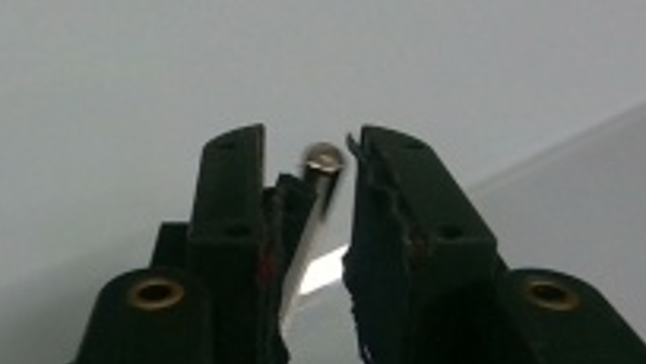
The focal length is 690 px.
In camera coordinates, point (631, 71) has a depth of 0.25 meters.
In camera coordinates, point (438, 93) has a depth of 0.22 meters.
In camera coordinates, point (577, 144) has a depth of 0.22 meters.
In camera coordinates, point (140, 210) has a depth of 0.17 meters.
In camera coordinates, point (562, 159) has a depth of 0.21 meters.
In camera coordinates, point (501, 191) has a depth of 0.20 meters.
